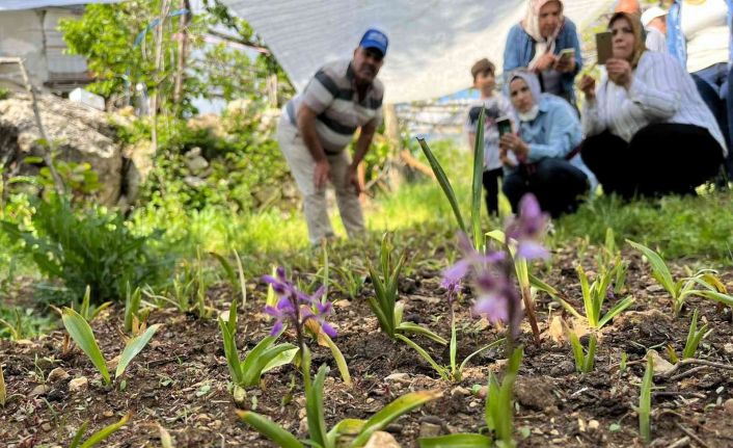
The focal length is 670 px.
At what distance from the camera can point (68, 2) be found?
11.1 ft

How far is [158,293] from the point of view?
8.14ft

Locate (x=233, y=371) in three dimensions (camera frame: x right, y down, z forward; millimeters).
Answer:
(-249, 276, 1255)

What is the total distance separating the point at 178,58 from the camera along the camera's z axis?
8.20 meters

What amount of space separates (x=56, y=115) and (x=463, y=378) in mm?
6947

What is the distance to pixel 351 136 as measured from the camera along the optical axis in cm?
416

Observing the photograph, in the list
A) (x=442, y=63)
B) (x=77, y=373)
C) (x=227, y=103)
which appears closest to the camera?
(x=77, y=373)

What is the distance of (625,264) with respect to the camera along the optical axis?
6.53 feet

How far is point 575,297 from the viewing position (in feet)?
6.21

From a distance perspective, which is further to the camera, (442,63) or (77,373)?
(442,63)

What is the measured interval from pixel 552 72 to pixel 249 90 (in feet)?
19.4

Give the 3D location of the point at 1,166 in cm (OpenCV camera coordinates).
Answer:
(-323, -51, 595)

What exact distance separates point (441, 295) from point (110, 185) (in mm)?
5582

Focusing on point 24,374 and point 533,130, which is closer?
point 24,374

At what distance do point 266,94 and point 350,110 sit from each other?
5577 mm

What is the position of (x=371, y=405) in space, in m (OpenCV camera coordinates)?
(0.01, 0.31, 1.15)

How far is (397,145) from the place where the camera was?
27.5ft

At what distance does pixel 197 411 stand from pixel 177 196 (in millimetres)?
5800

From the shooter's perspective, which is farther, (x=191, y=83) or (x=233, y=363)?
(x=191, y=83)

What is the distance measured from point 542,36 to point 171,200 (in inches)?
162

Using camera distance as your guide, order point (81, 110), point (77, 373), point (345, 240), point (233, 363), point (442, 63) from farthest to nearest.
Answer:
point (81, 110), point (442, 63), point (345, 240), point (77, 373), point (233, 363)

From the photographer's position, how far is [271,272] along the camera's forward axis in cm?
263

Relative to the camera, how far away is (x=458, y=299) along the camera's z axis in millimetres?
1948
